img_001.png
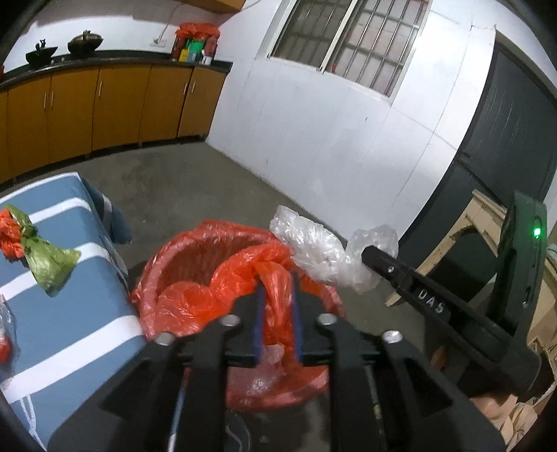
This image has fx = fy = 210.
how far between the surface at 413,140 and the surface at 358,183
46.1 centimeters.

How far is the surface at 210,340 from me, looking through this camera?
6.7 centimeters.

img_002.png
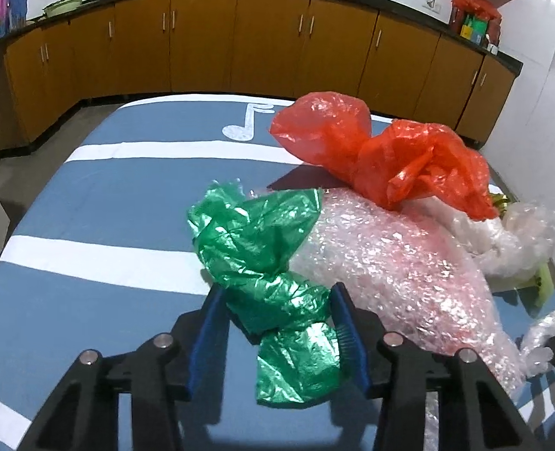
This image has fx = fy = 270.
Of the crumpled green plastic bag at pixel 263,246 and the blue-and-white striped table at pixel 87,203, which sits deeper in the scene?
The blue-and-white striped table.

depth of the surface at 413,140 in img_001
99.4 centimeters.

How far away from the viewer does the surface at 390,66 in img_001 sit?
104.3 centimeters.

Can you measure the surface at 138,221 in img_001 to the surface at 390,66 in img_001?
188.9 centimeters.

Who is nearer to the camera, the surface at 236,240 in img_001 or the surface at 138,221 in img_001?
The surface at 236,240 in img_001.

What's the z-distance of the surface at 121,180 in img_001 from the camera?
107.9 centimeters.

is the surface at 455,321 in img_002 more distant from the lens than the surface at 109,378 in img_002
Yes.

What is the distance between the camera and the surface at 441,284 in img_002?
11.1 centimeters.

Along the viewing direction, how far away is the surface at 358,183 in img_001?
128.7 centimeters.

